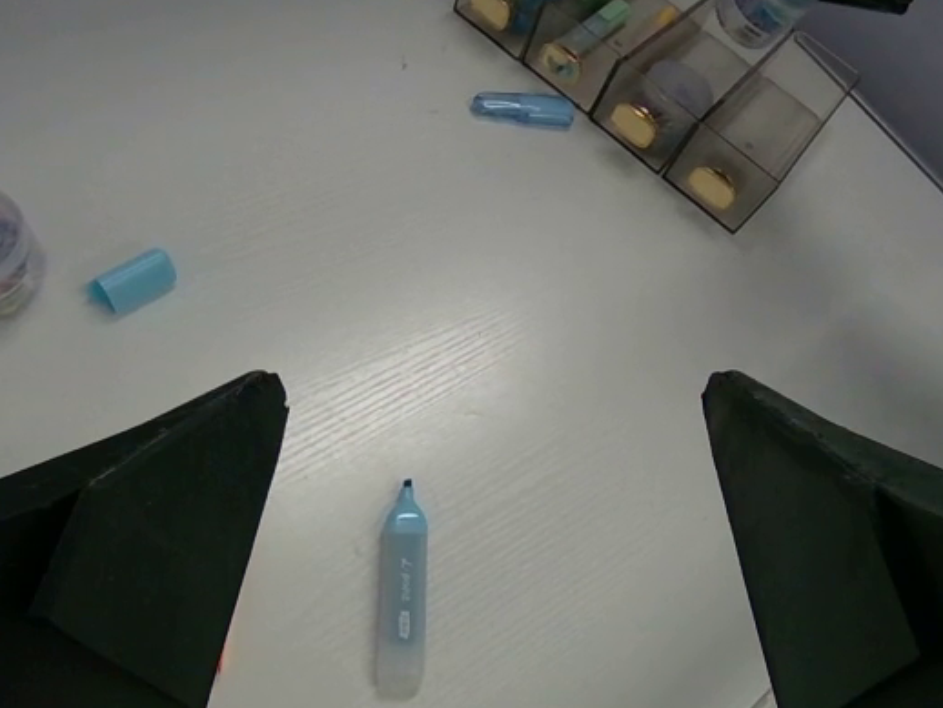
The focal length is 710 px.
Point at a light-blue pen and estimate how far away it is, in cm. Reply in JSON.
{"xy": [403, 534], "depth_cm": 37.2}
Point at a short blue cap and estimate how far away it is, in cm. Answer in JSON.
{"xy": [141, 279], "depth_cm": 39.2}
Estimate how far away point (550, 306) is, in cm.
49.0
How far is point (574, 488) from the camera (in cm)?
42.7
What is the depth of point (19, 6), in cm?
48.0
